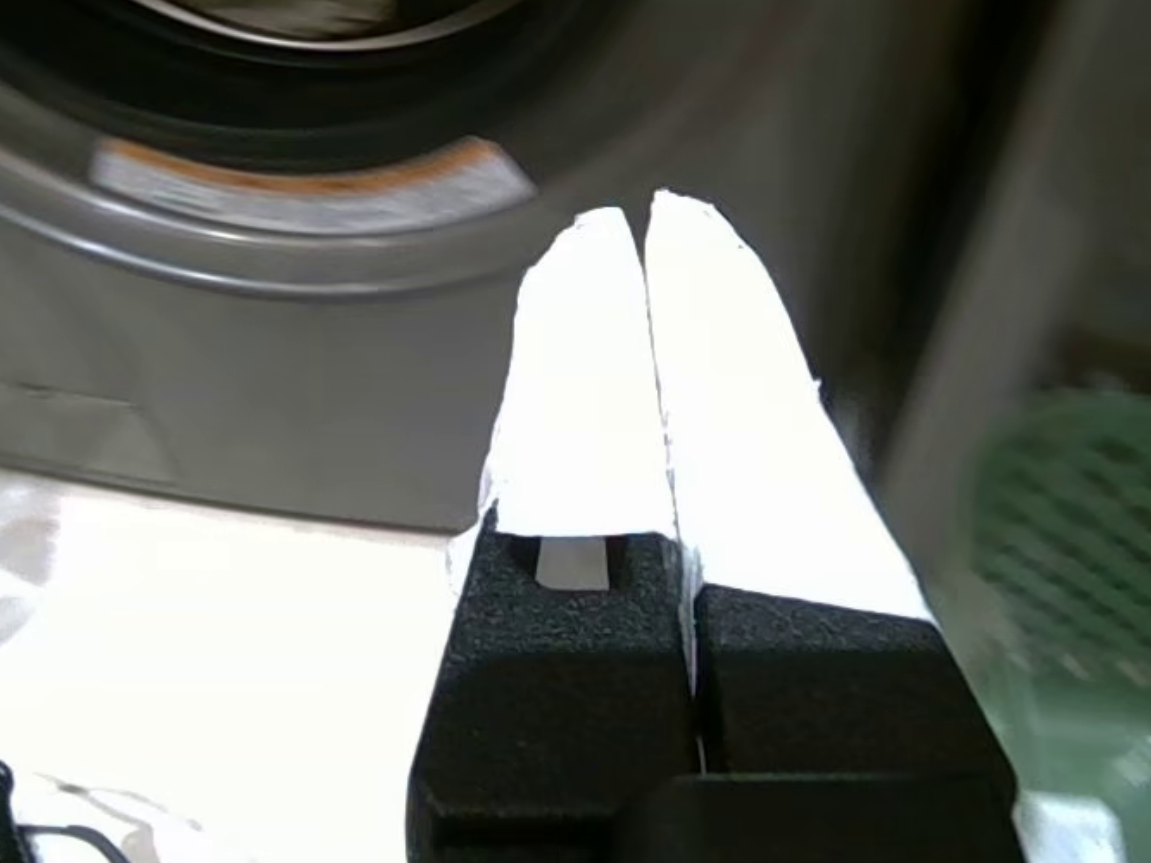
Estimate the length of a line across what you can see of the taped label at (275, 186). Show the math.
Real size ≈ 25.0 cm
Edge pixels: (100, 186), (534, 186)
Size in pixels = 534 − 100 = 434 px
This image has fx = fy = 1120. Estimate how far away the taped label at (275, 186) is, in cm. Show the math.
Distance = focal length × real size ÷ size in pixels = 1120 × 25.0 ÷ 434 = 64.5 cm
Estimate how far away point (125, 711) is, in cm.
76.5
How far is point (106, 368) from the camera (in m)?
0.73
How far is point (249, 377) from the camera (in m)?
0.71
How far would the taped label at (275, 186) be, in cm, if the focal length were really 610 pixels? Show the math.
Distance = focal length × real size ÷ size in pixels = 610 × 25.0 ÷ 434 = 35.1 cm
